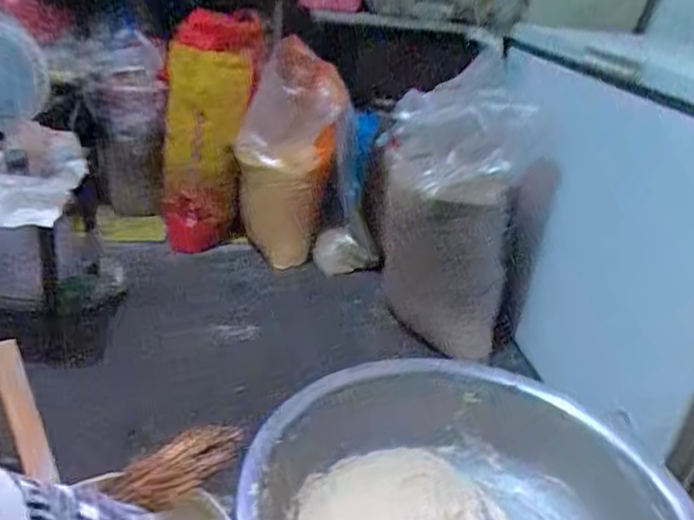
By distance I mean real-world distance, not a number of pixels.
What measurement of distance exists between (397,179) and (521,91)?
458 millimetres

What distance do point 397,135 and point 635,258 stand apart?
2.445 ft

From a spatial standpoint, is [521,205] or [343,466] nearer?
[343,466]

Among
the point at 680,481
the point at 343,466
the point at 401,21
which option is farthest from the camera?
the point at 401,21

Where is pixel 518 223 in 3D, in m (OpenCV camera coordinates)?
(0.436, -0.093, 1.565)

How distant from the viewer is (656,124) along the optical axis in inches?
59.72

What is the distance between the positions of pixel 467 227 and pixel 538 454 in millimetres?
739

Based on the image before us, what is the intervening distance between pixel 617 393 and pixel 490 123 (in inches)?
38.41

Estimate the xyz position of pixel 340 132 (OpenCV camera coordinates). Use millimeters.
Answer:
(-20, -395, 1907)

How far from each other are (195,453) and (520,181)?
105.8cm

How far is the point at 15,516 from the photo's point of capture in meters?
0.266

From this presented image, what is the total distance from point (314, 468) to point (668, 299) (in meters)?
1.303

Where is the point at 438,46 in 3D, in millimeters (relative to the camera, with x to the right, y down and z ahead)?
(293, -687, 1988)

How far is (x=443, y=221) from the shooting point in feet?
5.218

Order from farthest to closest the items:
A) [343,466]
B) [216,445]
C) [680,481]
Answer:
[680,481] > [343,466] > [216,445]

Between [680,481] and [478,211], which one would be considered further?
[478,211]

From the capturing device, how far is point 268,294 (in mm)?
2061

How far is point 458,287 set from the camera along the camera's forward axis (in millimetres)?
1717

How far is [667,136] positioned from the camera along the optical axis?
5.065 feet

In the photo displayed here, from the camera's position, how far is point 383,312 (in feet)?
6.341

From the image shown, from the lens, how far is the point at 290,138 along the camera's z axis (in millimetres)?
1930

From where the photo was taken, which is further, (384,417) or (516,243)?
(516,243)

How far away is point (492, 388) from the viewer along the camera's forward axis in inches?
38.81
